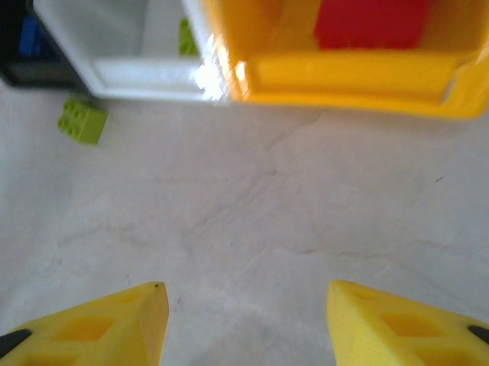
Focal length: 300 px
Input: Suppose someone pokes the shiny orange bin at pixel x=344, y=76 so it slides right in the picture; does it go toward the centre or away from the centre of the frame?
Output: away from the centre
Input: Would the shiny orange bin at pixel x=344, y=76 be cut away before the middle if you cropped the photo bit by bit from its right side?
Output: yes
